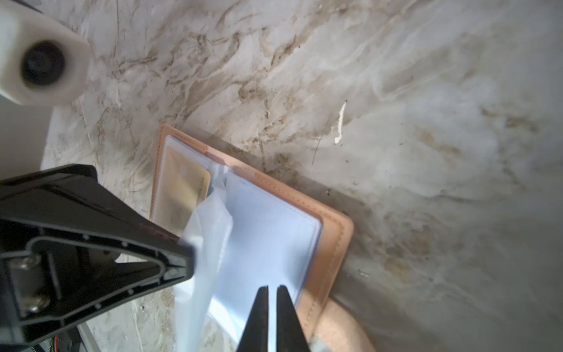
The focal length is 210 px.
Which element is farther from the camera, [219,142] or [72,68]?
[219,142]

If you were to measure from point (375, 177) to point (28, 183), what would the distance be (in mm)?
174

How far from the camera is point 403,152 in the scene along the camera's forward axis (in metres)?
0.092

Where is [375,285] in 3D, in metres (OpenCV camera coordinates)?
(0.042, 0.046, 0.097)

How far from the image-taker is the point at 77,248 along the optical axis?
0.343 ft

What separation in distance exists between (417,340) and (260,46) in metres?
0.160

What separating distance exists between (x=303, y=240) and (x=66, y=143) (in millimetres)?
415

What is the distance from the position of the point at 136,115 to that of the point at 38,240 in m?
0.150

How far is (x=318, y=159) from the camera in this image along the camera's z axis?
0.363ft

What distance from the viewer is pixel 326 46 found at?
4.28 inches

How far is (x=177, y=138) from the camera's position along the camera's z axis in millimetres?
162

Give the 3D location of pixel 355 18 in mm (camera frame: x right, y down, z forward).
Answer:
(35, -69, 101)

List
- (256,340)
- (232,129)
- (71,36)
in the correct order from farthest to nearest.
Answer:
(232,129)
(71,36)
(256,340)

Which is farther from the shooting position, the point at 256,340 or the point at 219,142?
the point at 219,142

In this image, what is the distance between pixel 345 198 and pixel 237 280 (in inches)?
3.11

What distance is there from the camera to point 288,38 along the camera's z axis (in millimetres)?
120

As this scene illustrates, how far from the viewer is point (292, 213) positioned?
10.8cm

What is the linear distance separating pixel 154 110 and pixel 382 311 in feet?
0.718

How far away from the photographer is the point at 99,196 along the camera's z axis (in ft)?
0.357

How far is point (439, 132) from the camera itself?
86 millimetres

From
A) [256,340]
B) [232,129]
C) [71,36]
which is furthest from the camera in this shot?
[232,129]

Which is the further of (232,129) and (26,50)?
(232,129)

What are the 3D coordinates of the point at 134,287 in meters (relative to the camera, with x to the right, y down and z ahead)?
(-0.076, 0.054, 0.105)
